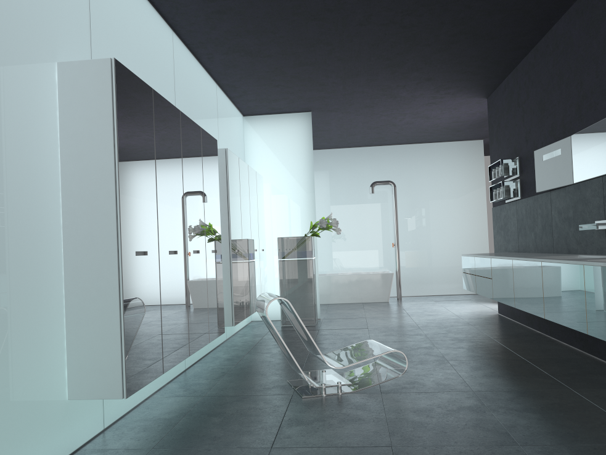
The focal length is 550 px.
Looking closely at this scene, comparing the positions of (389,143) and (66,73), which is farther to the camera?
(389,143)

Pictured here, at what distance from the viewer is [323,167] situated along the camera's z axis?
1380 centimetres

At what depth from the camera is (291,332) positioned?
8477 millimetres

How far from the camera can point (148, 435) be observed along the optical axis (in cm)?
383

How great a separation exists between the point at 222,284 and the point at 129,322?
2.62m

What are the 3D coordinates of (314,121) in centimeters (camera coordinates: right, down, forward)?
(23, -209, 1080)

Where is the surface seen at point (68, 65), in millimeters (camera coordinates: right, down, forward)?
(-1545, -1064, 3600)

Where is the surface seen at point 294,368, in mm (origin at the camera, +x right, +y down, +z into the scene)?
(-80, 1319, 5073)

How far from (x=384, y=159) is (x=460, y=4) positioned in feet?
25.8

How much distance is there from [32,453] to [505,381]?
3.83 meters

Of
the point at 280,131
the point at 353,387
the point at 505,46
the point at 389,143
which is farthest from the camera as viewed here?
the point at 389,143

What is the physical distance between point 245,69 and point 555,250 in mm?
4684

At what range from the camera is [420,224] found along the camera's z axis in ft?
44.4

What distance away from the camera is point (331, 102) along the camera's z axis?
9488 mm

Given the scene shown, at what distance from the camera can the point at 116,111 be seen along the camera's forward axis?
3.57 m

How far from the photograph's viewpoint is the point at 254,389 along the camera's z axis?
197 inches

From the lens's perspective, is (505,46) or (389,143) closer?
(505,46)

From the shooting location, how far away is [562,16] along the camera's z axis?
6271 millimetres

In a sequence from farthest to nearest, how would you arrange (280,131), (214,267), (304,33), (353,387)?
1. (280,131)
2. (304,33)
3. (214,267)
4. (353,387)

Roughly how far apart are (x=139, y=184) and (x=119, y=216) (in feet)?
1.40

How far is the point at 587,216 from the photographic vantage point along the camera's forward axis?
578 cm

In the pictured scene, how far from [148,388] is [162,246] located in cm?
147

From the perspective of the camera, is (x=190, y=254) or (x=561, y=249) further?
(x=561, y=249)
